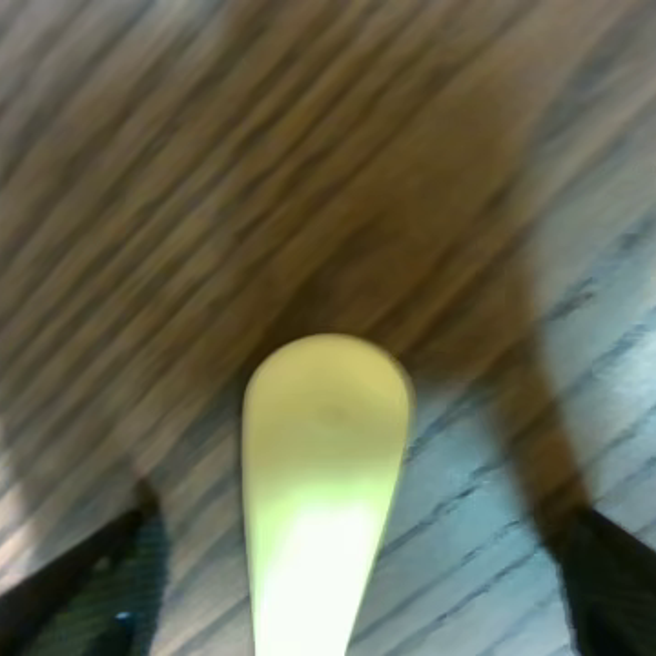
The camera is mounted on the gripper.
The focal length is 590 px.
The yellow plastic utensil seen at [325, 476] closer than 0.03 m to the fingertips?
yes
